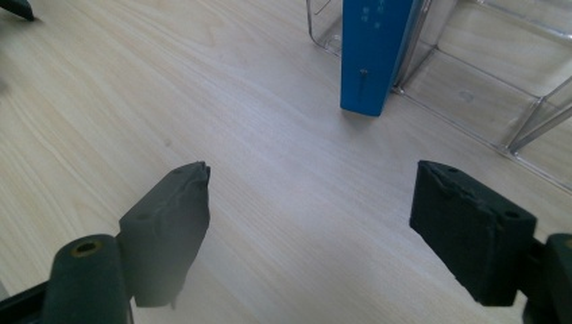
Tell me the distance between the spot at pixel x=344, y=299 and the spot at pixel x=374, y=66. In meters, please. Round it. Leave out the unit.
0.13
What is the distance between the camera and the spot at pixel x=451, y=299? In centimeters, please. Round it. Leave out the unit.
17
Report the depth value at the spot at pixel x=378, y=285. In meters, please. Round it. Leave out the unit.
0.17
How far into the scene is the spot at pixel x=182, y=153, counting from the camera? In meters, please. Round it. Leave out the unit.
0.22
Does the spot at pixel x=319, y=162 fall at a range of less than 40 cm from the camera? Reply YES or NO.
YES
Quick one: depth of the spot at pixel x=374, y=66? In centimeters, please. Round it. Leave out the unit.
16
